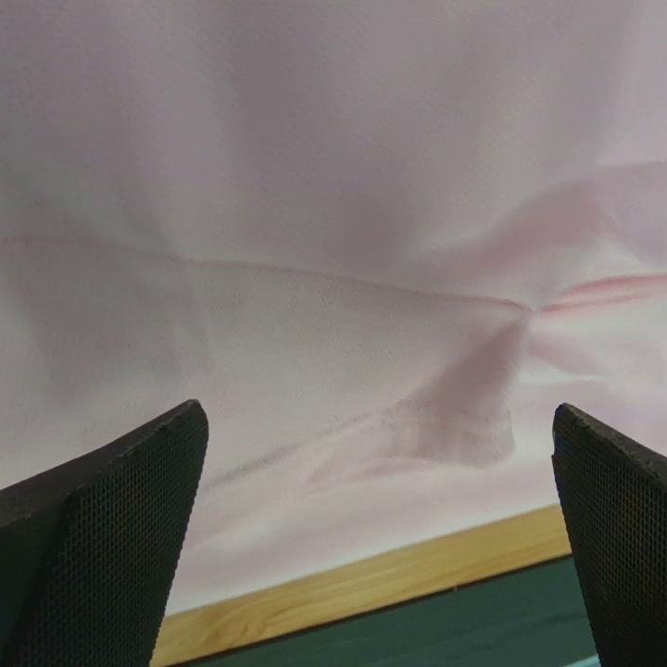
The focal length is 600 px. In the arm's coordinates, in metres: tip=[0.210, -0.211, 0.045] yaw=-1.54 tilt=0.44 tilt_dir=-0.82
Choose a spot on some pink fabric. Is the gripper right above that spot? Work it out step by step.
Pink fabric: pixel (386, 220)
Spot straight below the gripper: (333, 329)
Offset right in the image ≈ 0.016 m
Offset up in the image ≈ 0.034 m
Image right, in the arm's axes = (cos(yaw), sin(yaw)) = (cos(-1.54), sin(-1.54)) = (0.031, -1.000)
Image up, in the arm's axes = (-sin(yaw), cos(yaw)) = (1.000, 0.031)
Move = offset right × image right + offset up × image up = 0.016 × (0.031, -1.000) + 0.034 × (1.000, 0.031) = (0.034, -0.015) m
Goal = tip + move = (0.210, -0.211) + (0.034, -0.015) = (0.244, -0.226) m
Length of the move = √(0.034² + (-0.015)²) = 0.037 m
Lined up (within 0.02 m)? 0.037 ≥ 0.02, so no
